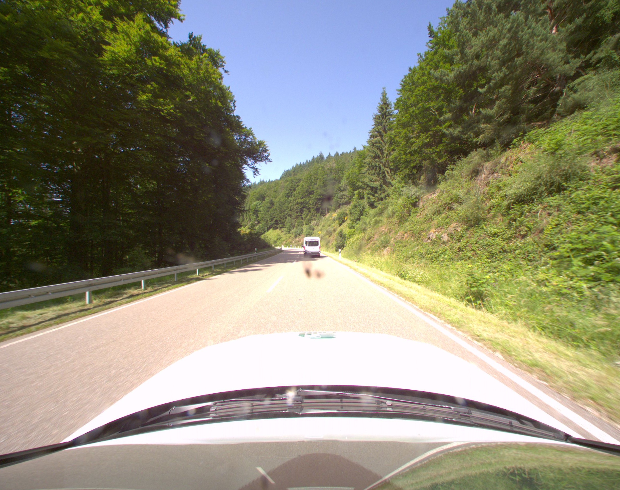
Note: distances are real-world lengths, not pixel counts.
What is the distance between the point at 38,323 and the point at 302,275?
8.81m

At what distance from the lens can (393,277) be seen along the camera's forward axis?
10.9 metres

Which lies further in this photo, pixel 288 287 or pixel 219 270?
pixel 219 270

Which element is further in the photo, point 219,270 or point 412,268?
point 219,270

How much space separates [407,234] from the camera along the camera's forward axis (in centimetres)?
2073

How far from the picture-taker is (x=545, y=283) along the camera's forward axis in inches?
227

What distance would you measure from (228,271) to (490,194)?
16139 millimetres

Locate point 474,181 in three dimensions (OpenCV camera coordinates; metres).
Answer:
(11.48, -4.38, 16.66)

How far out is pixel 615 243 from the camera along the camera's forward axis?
5.42 meters

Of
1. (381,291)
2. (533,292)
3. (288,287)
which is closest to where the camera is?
(533,292)

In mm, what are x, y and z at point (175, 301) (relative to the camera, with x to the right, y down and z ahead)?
(-4003, 1646, 6688)

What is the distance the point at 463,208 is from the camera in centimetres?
1292

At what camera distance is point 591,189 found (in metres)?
7.63

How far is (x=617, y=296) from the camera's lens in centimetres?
450

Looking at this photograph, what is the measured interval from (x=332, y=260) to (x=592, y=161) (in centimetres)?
1740

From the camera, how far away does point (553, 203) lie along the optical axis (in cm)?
843

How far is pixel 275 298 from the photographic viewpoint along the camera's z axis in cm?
666

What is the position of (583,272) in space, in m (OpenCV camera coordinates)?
(6.27, 0.67, 5.40)

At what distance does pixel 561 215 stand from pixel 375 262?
970cm

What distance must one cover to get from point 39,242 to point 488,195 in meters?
24.1

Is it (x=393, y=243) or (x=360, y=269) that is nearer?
(x=360, y=269)

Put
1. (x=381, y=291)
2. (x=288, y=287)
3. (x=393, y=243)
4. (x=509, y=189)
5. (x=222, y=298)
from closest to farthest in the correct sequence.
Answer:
1. (x=222, y=298)
2. (x=381, y=291)
3. (x=288, y=287)
4. (x=509, y=189)
5. (x=393, y=243)

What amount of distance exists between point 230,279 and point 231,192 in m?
12.5
